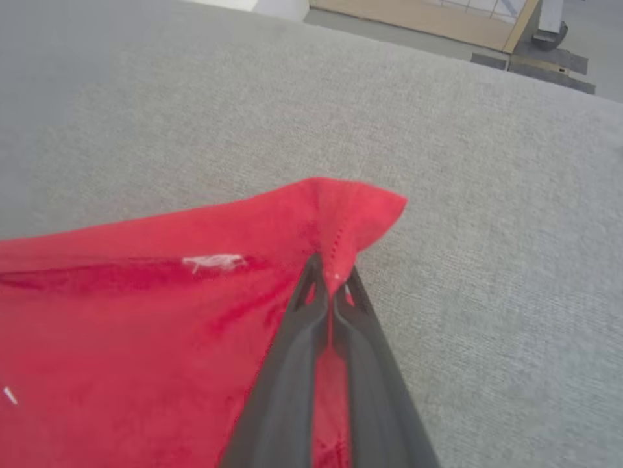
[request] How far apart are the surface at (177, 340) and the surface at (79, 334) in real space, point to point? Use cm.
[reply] It's about 5.6 cm.
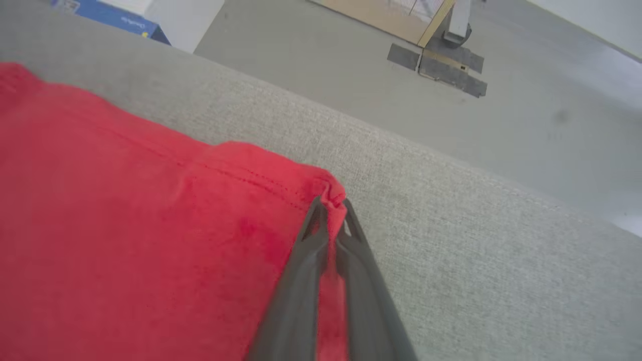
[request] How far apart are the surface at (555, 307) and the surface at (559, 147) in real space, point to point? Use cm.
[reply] It's about 73.1 cm.
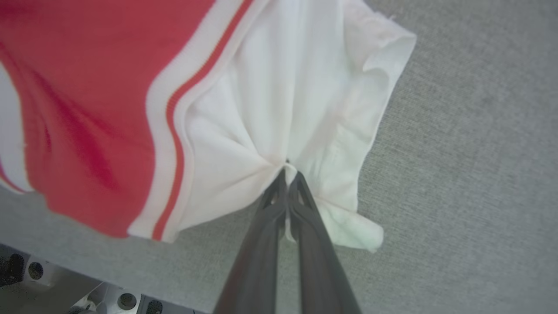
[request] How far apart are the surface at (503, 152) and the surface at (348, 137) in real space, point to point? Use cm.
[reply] It's about 7.9 cm.
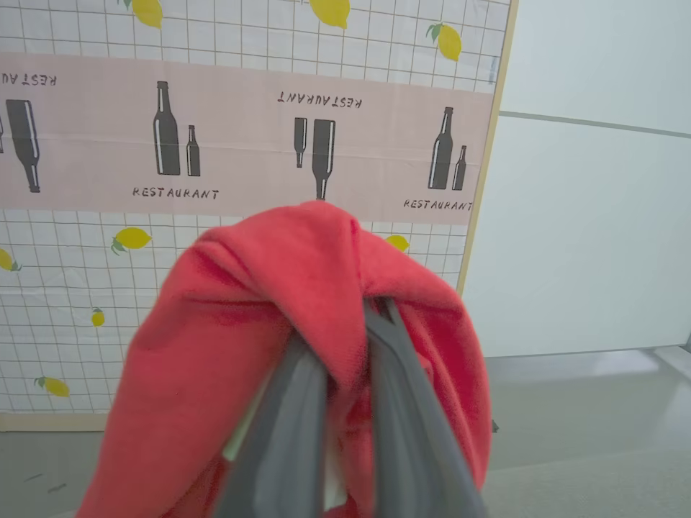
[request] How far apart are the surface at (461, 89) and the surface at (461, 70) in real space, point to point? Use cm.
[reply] It's about 3.9 cm.
